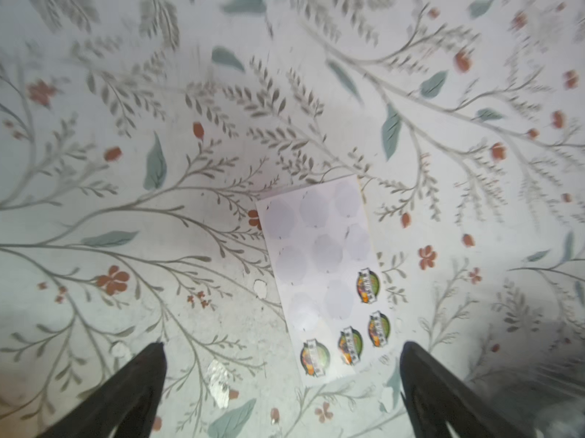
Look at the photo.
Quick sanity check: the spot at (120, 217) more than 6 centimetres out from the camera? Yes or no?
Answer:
Yes.
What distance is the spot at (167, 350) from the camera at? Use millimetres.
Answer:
141
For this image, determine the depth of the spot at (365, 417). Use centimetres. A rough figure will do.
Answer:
16
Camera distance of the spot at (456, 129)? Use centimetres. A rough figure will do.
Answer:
18
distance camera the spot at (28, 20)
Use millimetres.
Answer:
131
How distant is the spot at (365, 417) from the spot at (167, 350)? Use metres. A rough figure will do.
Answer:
0.13
